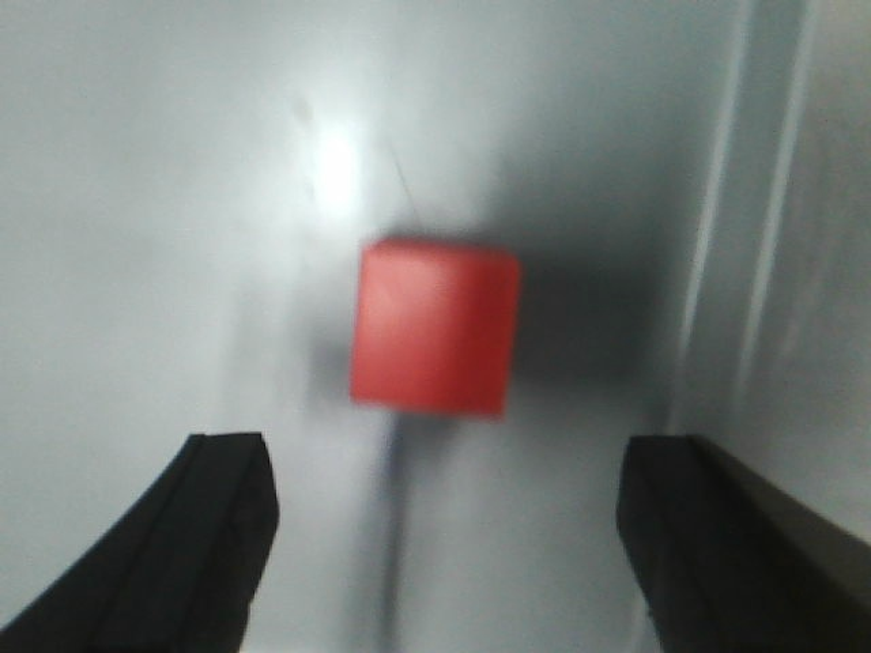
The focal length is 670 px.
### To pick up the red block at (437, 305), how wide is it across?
0.037 m.

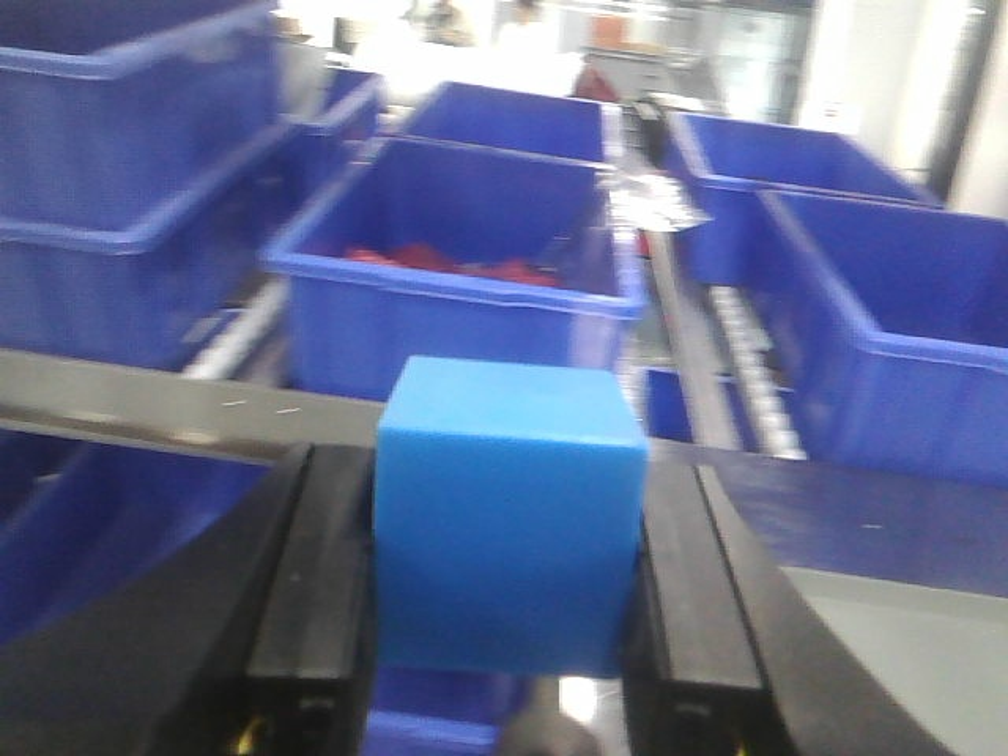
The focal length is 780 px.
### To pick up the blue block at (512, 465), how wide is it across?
0.033 m.

